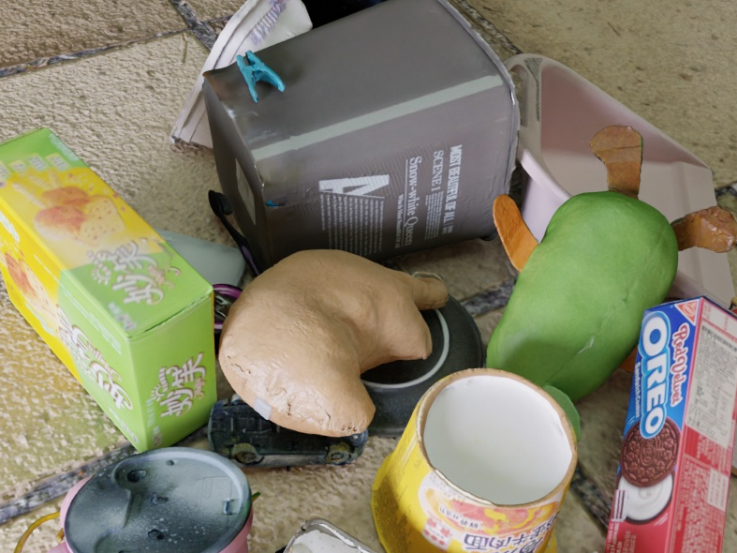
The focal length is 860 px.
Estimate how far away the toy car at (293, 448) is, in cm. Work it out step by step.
Opposite edges: (209, 416), (360, 454)
True span: about 11.7 cm
Span in the image = sqrt((360 - 209)^2 + (454 - 416)^2) = 156 px
Depth = focal length * true span / span in the image = 860 * 11.7 / 156 = 64.5 cm
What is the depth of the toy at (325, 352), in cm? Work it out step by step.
Opposite edges: (219, 344), (432, 343)
True span: about 16.5 cm
Span in the image = sqrt((432 - 219)^2 + (344 - 343)^2) = 213 px
Depth = focal length * true span / span in the image = 860 * 16.5 / 213 = 66.6 cm
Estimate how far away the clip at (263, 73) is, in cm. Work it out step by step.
Opposite edges: (237, 55), (258, 101)
True span: about 4.0 cm
Span in the image = sqrt((258 - 237)^2 + (101 - 55)^2) = 51 px
Depth = focal length * true span / span in the image = 860 * 4.0 / 51 = 67.5 cm
